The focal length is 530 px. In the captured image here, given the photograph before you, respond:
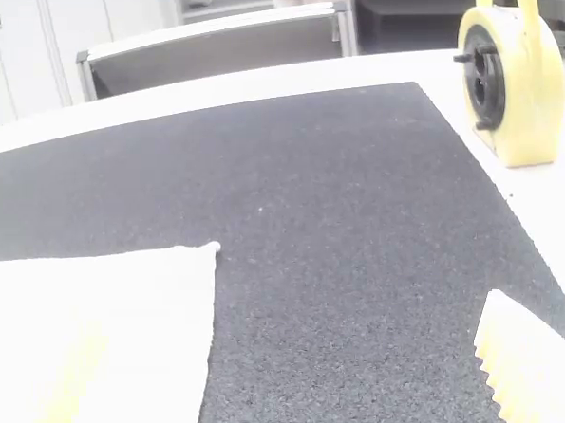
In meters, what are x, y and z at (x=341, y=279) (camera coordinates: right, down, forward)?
(0.048, 0.055, 0.423)

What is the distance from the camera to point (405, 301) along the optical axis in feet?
1.27

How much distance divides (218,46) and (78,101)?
2.80 metres

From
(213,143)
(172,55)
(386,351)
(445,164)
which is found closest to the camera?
(386,351)

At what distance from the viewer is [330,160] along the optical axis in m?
0.62

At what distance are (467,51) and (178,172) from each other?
16.37 inches

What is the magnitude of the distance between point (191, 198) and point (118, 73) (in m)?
1.02

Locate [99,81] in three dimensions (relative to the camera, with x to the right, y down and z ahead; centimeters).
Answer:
(-55.1, -39.6, 144.9)

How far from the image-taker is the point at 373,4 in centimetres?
316.3

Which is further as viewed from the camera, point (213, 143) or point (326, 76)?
point (326, 76)

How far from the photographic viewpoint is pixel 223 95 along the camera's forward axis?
3.110ft

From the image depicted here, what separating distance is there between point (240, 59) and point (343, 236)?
1.09 m

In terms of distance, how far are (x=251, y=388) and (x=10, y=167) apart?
2.228 feet

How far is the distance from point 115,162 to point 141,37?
89.5 cm

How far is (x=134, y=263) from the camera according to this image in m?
0.48

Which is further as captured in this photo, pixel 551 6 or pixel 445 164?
pixel 551 6

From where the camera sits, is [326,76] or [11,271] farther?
[326,76]

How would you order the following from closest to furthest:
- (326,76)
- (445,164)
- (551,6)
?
(445,164)
(326,76)
(551,6)

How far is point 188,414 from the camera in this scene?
1.040 feet

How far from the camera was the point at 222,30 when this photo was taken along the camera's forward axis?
1384mm

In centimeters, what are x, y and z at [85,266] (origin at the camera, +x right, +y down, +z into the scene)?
(-19.6, 5.5, 49.0)

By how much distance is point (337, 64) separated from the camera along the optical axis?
1043 mm

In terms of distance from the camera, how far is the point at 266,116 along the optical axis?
0.79m
